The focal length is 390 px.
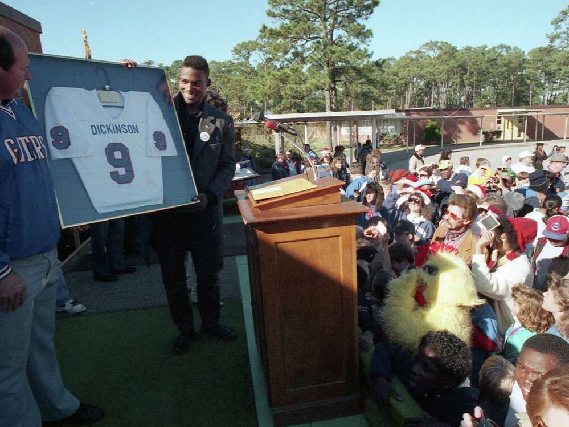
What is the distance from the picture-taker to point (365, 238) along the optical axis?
12.4ft

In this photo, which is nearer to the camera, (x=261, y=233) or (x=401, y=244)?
(x=261, y=233)

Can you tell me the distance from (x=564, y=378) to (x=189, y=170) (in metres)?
2.27

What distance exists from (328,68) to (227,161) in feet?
79.6

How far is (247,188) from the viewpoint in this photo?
8.07 feet

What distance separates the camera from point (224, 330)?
3198 millimetres

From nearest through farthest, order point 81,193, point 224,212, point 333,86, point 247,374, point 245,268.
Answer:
1. point 81,193
2. point 247,374
3. point 245,268
4. point 224,212
5. point 333,86

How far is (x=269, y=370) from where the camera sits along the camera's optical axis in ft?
6.89

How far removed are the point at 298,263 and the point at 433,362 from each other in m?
0.77

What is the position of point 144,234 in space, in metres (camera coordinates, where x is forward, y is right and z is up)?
(2.94, -1.05, -0.16)

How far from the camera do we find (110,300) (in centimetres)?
414

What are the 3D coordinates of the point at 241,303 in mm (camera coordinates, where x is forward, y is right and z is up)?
(3985, -434, -914)

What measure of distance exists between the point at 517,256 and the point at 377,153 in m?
5.96

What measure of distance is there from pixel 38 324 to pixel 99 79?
4.79 ft

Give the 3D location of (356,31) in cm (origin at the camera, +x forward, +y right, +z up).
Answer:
(2519, 459, 1164)

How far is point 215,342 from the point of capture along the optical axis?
3.18 meters

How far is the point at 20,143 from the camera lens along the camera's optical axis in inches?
70.7

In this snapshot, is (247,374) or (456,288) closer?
(456,288)

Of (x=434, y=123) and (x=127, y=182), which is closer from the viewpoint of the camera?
(x=127, y=182)

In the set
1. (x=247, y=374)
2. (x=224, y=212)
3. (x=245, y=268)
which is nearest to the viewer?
(x=247, y=374)

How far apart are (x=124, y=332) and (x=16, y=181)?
2.07m

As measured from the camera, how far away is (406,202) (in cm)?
496

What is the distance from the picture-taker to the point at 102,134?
7.79ft
